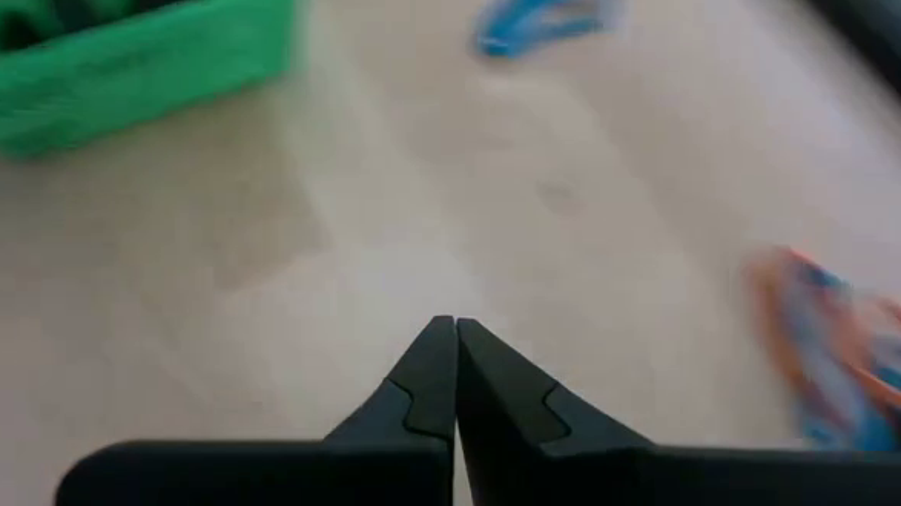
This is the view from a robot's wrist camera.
the green basket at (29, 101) L/R of the fingertips ... left
forward reach from the gripper tips to the green basket ... 87mm
vertical gripper jog to the green basket in wrist frame ... up by 44mm
